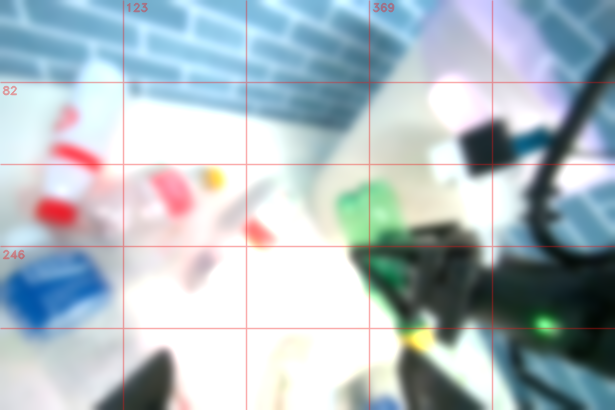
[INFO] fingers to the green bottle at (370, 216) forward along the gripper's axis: 6 in
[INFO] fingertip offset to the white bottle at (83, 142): 9 in left; 2 in up; 8 in forward
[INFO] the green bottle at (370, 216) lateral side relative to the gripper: right
